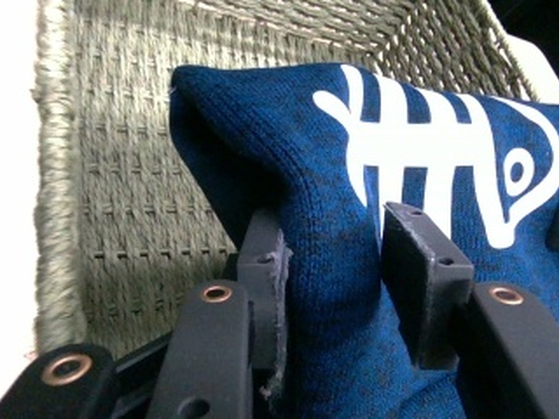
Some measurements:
Which is farther away in this picture, the spot at (304, 226) or the spot at (404, 151)? Reply in plain English.
=> The spot at (404, 151), by depth.
Which one's nearer, the knit at pixel (331, 262) or the spot at (282, 58)? Reply in plain English.
=> That's the knit at pixel (331, 262).
Compare the depth of the spot at (434, 276) and the spot at (158, 116). Which is farther? Reply in plain English.
=> The spot at (158, 116).
Camera distance of the spot at (219, 35)? Reply in plain English.
=> Depth: 29.1 cm.
How far are the spot at (304, 226) and the knit at pixel (331, 262) from each other? Reply in plain English.
=> They're about 1.0 cm apart.
I want to know how far the spot at (140, 386) is from the camera. Reply in plain English.
=> 6.6 cm, roughly.
